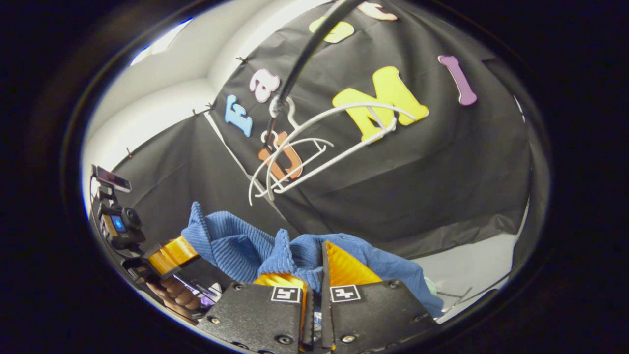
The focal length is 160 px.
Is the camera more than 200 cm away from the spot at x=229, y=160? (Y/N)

N.

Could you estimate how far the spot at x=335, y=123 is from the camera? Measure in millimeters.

It's roughly 675 mm from the lens.

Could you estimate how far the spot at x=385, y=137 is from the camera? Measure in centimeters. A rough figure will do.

Approximately 62 cm.

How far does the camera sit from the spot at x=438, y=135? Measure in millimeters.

It's roughly 505 mm from the lens.

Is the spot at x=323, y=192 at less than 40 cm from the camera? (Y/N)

N.

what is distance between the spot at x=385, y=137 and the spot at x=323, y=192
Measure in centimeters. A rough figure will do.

Looks like 50 cm.

